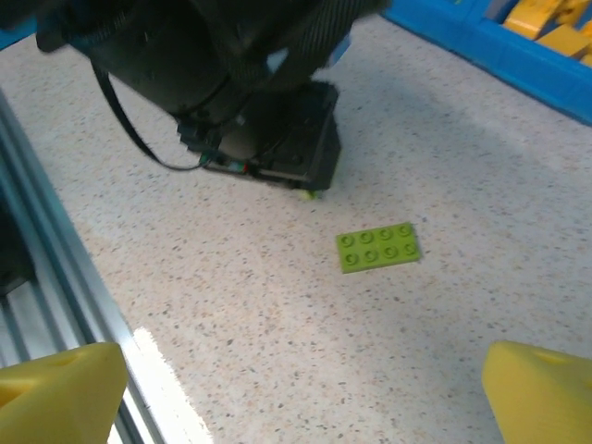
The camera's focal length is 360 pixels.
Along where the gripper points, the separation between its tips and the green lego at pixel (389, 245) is 19.1 cm.
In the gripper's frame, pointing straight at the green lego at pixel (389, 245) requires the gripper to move down.
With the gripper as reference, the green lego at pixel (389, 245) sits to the right.
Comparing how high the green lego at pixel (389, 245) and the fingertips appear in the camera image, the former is higher.
